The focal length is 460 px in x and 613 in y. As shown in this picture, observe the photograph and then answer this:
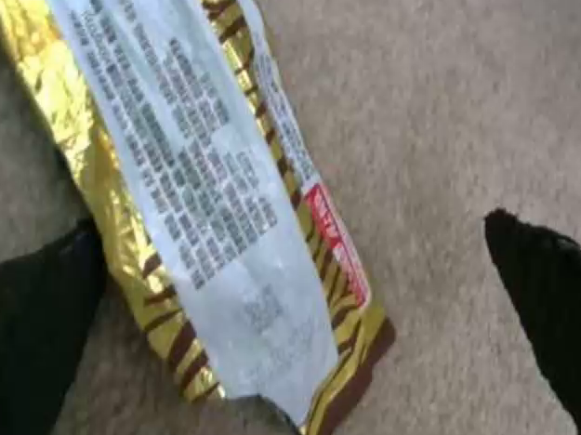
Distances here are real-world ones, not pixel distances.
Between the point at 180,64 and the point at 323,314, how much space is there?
2.33 inches

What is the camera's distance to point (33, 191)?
10.2cm

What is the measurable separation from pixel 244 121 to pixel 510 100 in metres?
0.140

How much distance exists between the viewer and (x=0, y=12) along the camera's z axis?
9.4cm

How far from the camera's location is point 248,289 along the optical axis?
10.6 centimetres

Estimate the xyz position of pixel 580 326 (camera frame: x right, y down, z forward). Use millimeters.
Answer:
(58, 16, 93)

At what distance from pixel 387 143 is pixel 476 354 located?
6.9 centimetres

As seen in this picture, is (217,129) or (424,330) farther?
(424,330)

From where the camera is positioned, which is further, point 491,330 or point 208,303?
point 491,330

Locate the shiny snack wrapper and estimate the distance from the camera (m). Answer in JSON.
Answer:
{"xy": [194, 142], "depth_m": 0.104}

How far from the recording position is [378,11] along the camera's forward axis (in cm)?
16.3

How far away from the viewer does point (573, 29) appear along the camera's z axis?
0.236 metres

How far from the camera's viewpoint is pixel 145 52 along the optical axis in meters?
0.103

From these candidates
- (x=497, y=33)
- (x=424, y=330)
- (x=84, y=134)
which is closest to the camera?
(x=84, y=134)

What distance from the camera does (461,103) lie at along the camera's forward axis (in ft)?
0.598

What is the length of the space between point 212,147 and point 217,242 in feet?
0.055

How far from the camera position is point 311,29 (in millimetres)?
146

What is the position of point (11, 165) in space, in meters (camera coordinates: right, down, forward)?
(-0.064, -0.009, 0.100)
